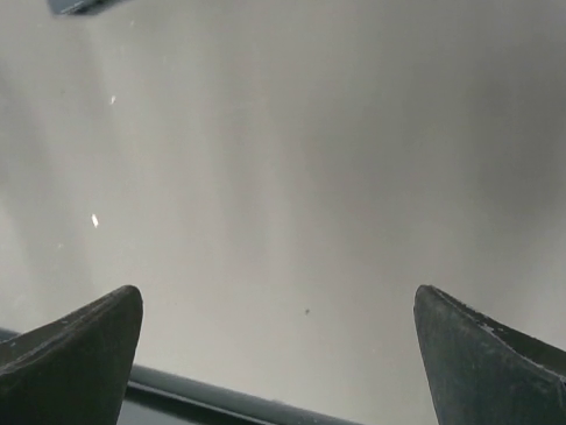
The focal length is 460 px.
Operator: Of the spot at pixel (513, 241) and the spot at pixel (481, 409), which lies nearer to the camera? Reply in plain English.
Robot: It looks like the spot at pixel (481, 409) is nearer.
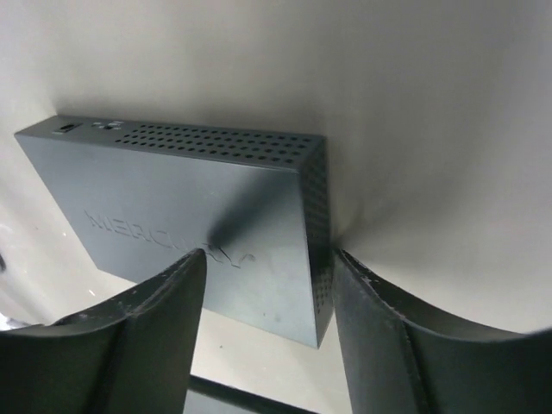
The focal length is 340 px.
Operator: Of the spot at pixel (136, 229) and the spot at pixel (115, 341), which lies nearer to the camera? Reply in plain English.
Robot: It looks like the spot at pixel (115, 341) is nearer.
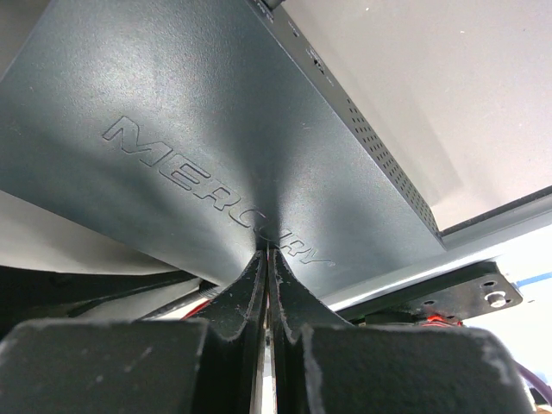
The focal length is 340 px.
Operator: Of the spot at pixel (478, 127) and the spot at pixel (266, 157), which lies nearer to the camera? Reply in plain English.
Robot: It looks like the spot at pixel (266, 157) is nearer.
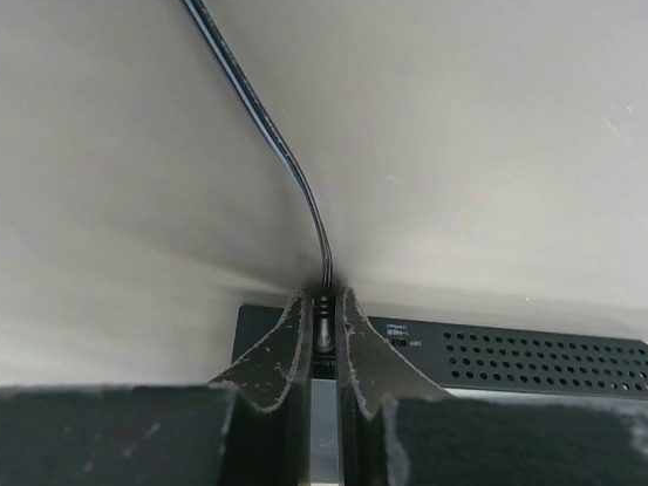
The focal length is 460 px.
Operator: Of the spot at pixel (517, 254) and the spot at pixel (509, 2), which lies nearer to the camera? Reply in plain English.
Robot: It looks like the spot at pixel (509, 2) is nearer.
